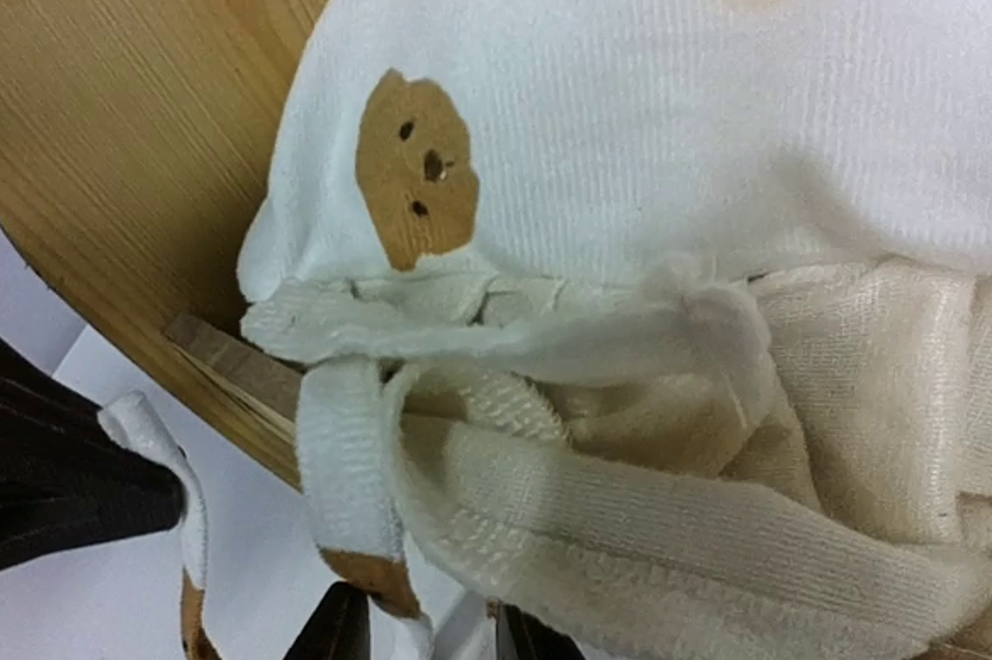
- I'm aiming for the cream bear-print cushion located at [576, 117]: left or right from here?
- Measured against the claw, the cream bear-print cushion located at [576, 117] lies right.
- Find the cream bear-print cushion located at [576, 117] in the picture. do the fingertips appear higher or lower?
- In the picture, the fingertips appear lower than the cream bear-print cushion located at [576, 117].
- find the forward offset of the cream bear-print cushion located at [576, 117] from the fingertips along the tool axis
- Counting only the direction the gripper points, the cream bear-print cushion located at [576, 117] is ahead of the jaw tips by 2.6 cm.
